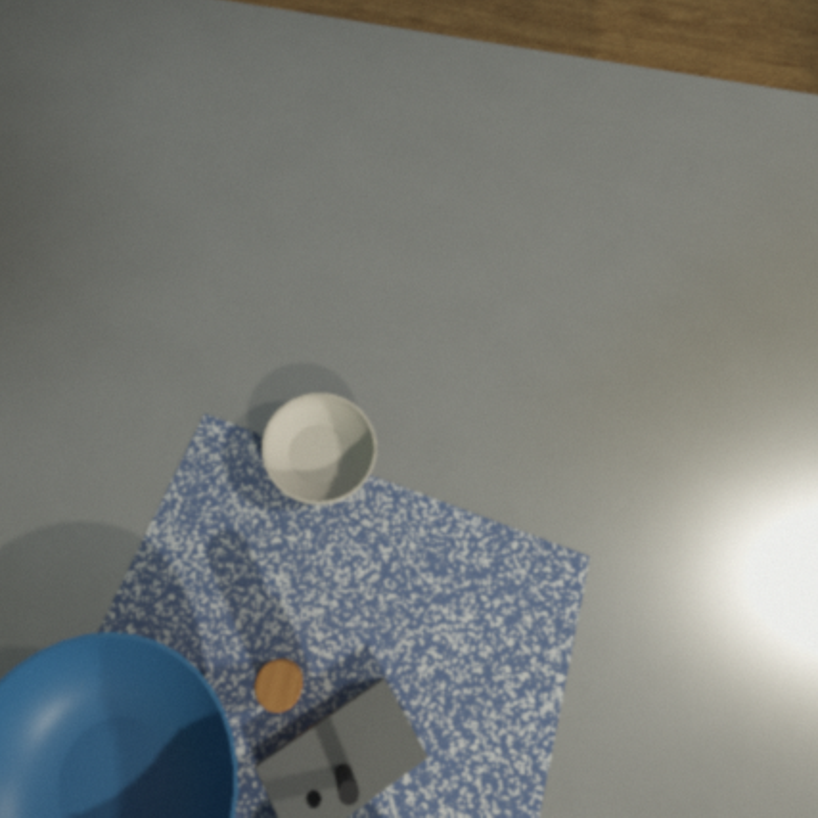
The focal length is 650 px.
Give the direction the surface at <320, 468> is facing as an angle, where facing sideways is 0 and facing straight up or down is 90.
90 deg
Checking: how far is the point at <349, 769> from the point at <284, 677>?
8 cm
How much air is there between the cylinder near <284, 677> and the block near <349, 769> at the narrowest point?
2 cm
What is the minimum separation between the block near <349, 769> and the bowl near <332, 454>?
14 cm
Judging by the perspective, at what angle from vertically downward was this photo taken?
21 deg
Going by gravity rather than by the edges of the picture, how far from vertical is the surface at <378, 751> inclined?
90 deg
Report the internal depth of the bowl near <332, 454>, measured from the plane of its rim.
2 cm
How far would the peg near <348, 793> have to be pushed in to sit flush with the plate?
7 cm
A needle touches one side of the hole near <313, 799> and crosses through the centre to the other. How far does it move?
1 cm
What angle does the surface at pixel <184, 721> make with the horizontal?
33 deg
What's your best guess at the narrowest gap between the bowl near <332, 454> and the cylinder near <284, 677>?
12 cm
